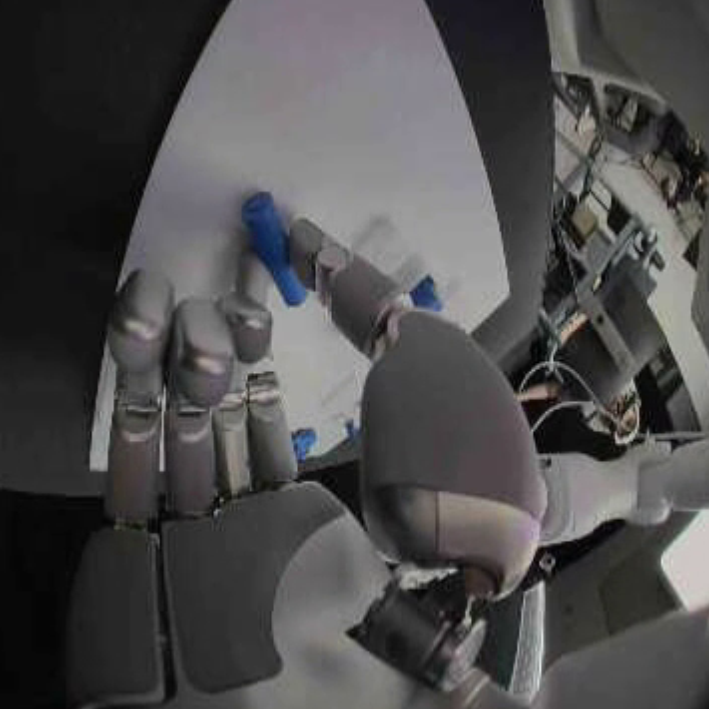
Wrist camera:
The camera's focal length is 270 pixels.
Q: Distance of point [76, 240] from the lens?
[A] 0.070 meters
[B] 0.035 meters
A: [A]
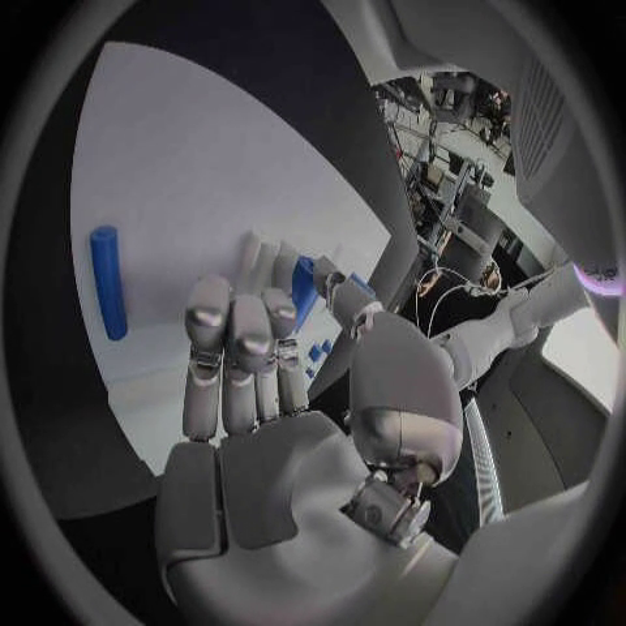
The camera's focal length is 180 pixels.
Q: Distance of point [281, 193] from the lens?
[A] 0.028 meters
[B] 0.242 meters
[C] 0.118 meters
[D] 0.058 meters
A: [C]
